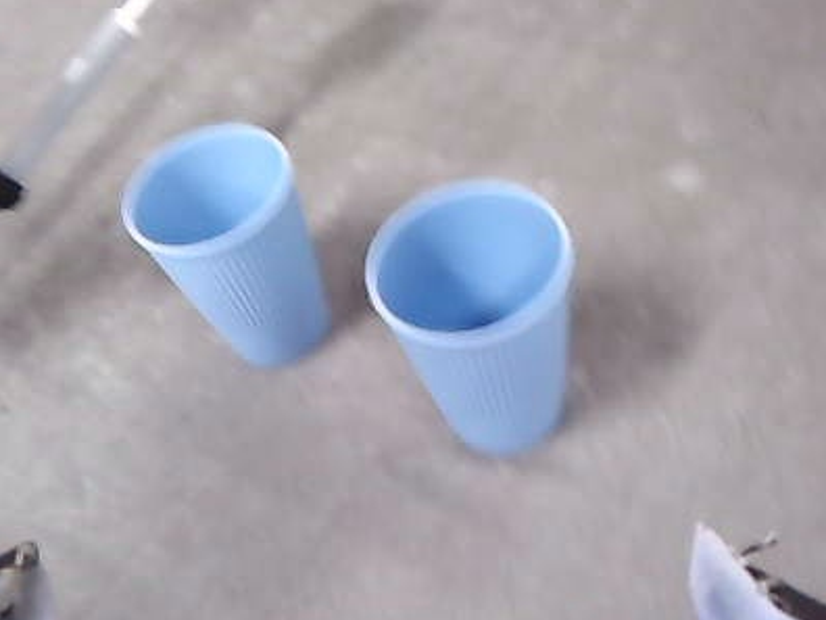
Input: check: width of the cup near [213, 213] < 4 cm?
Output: No
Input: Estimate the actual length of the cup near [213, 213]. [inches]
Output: About 4.8 in
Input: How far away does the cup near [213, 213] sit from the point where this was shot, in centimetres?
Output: About 48.1 cm
